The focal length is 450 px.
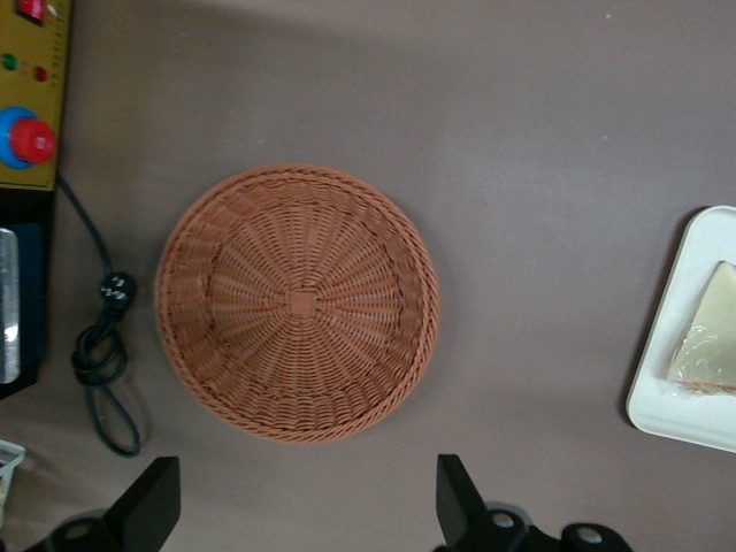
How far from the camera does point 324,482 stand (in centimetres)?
54.2

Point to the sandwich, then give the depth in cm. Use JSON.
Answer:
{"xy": [705, 344], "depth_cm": 49.7}

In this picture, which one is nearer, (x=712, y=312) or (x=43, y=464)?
(x=712, y=312)

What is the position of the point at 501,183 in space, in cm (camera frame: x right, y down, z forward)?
(14.2, -10.6, 48.2)

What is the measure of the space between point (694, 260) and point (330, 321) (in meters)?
0.404

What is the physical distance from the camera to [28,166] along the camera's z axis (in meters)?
0.435

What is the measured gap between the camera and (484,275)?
19.59 inches

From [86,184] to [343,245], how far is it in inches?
11.74

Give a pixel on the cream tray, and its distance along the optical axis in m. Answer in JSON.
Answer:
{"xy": [690, 420], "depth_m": 0.511}

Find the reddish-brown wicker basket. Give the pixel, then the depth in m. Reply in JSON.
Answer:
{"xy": [298, 303], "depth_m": 0.495}

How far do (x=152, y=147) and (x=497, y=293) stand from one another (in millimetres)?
416

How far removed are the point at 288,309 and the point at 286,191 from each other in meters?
0.130

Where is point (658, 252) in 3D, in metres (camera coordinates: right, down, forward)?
(0.316, -0.032, 0.487)

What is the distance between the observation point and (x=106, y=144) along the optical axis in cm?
49.0

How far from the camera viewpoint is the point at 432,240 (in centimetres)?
49.4

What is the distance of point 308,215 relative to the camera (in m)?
0.479

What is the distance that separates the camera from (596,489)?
20.90 inches

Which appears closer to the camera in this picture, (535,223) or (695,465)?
(535,223)

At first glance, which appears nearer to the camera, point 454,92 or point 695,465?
point 454,92

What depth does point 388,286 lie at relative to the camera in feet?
1.598
